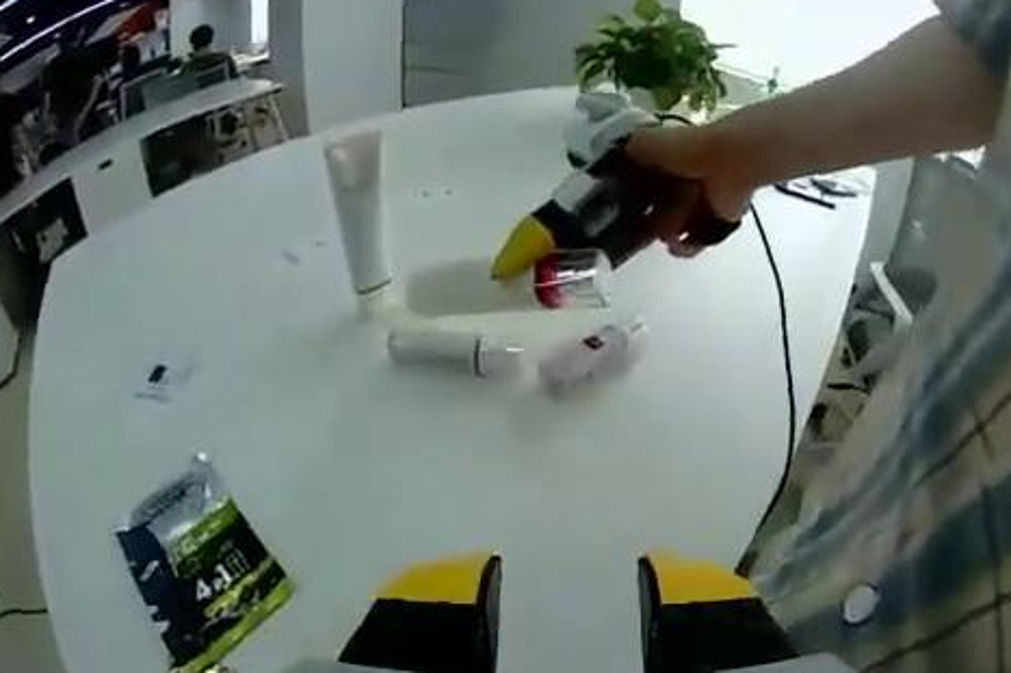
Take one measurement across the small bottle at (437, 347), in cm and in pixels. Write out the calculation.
Actual size ≈ 12.4 cm
Edge pixels: (387, 339), (524, 363)
Apparent size = sqrt((524 - 387)^2 + (363 - 339)^2) = 139 px
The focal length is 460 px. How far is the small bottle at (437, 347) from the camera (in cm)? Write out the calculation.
Depth = focal length * actual size / apparent size = 460 * 12.4 / 139 = 41.0 cm
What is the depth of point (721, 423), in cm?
38.1
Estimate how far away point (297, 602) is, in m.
0.23
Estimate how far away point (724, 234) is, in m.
0.33
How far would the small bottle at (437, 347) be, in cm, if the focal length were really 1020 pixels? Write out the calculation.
Depth = focal length * actual size / apparent size = 1020 * 12.4 / 139 = 91.0 cm
